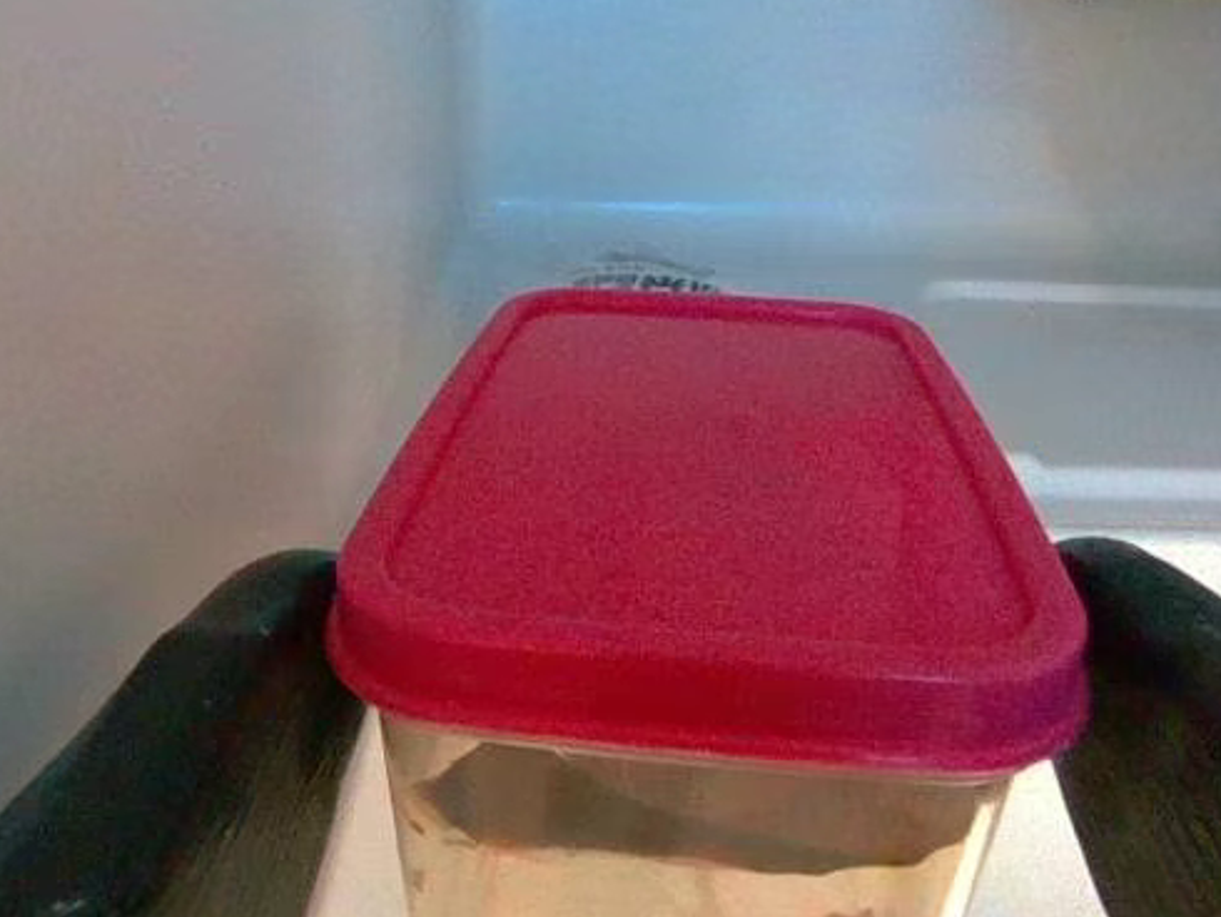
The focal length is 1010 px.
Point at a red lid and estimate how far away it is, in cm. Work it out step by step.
Pixel: (671, 524)
Edge pixels: (371, 499), (1052, 550)
Apparent span = sqrt((1052 - 371)^2 + (550 - 499)^2) = 683 px
Physical span ≈ 5.9 cm
Distance from the camera = focal length * physical span / apparent span = 1010 * 5.9 / 683 = 8.7 cm
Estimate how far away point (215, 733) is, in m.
0.067
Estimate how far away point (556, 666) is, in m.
0.070
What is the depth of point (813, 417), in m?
0.106
